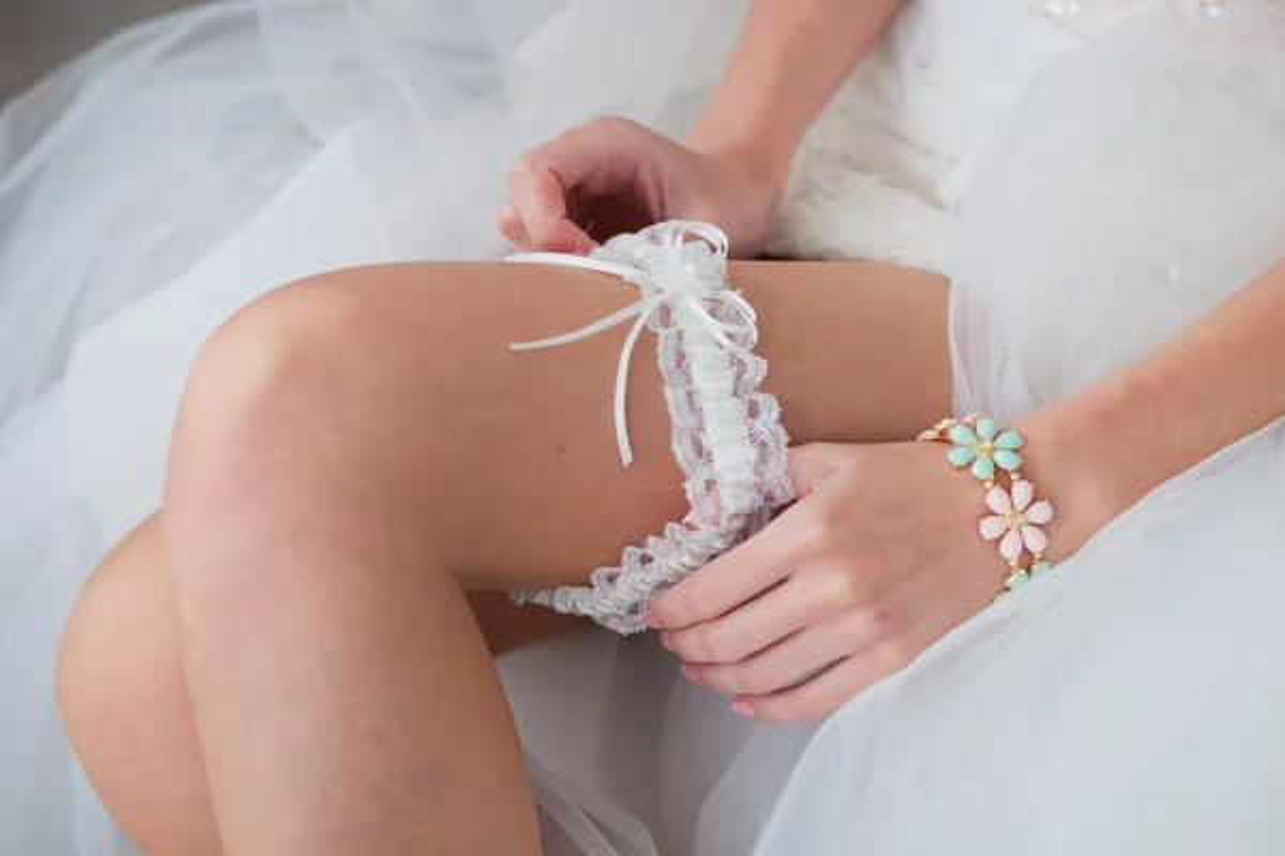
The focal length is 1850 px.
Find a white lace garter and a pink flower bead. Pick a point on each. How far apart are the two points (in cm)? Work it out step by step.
White lace garter: at (697, 405), depth ≈ 67.0 cm
Pink flower bead: at (1016, 521), depth ≈ 67.2 cm
Offset in the image plane ≈ 12.3 cm
Depth offset = 67.2 - 67.0 = 0.2 cm
Straight-line distance = √(offset in the image plane² + depth offset²) = √(12.3² + 0.2²) = 12.3 cm
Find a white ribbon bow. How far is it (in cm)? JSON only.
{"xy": [664, 285], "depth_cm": 69.3}
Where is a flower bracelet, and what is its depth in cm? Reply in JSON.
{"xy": [1001, 501], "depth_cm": 67.3}
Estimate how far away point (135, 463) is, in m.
0.81
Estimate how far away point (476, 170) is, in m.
0.86
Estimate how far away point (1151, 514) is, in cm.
66.8
